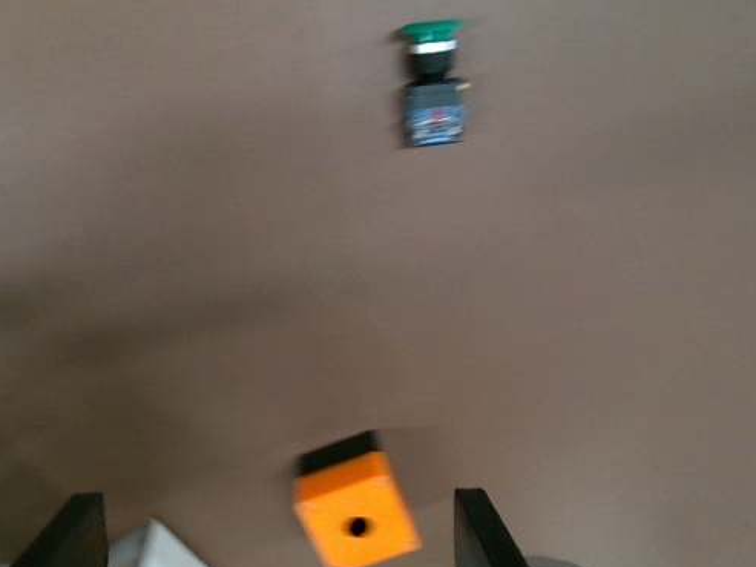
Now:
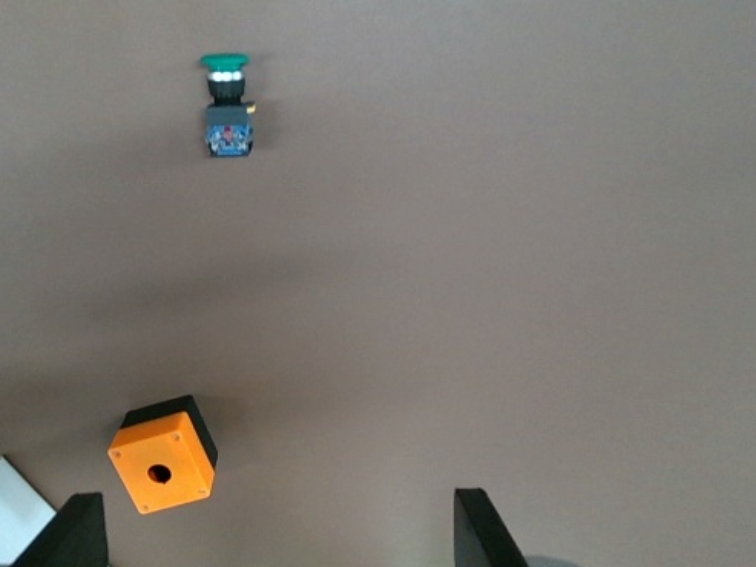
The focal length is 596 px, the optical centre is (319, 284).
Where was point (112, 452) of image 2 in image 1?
[299, 507]
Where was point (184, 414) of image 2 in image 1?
[376, 454]
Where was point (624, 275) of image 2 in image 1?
out of view
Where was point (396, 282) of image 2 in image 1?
[618, 280]
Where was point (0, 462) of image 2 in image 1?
[158, 527]
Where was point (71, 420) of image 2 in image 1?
[233, 470]
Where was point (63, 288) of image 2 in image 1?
[228, 318]
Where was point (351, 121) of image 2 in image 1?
[575, 92]
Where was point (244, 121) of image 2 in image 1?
[456, 101]
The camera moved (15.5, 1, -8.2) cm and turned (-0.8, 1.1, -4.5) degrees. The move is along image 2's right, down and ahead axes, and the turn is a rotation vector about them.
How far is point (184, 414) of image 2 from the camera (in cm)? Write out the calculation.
Match in image 1: (376, 454)
Lens distortion: small
With the camera's turn undone = (376, 454) rotated by (0.8, -1.1, 4.5) degrees = (351, 448)
Parallax in x = 351 - 184 = 167 px
Pixels from centre = 351 - 319 = 32 px
Depth = (focal length · move right - pixels from centre · move ahead) / parallax = (596 · 15.5 - 32 · (-8.2)) / 167 = (9238 - (-262.4)) / 167 = 9500.4 / 167 = 56.9 cm
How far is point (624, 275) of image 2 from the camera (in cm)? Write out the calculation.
Match in image 1: out of view, so can't triangulate
Depth ≈ 55.1 cm
